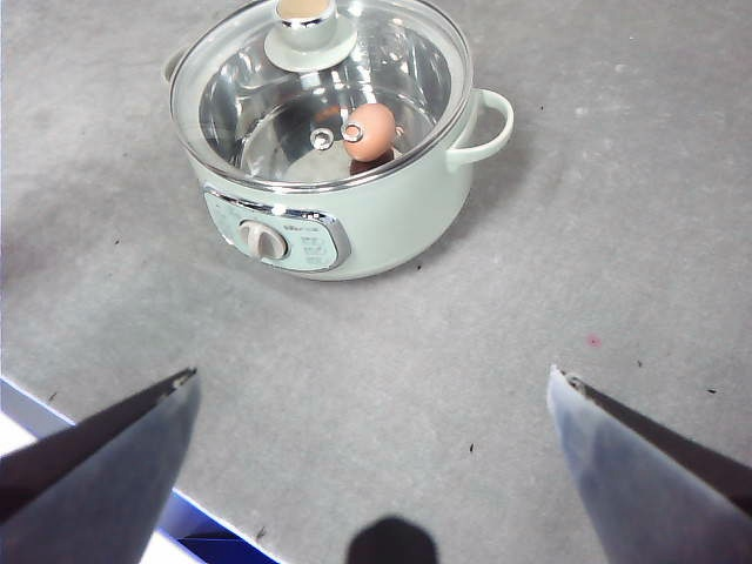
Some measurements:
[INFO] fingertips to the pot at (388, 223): 277 mm
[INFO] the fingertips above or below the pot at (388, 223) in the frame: below
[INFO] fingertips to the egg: 327 mm
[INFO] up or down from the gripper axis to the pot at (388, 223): down
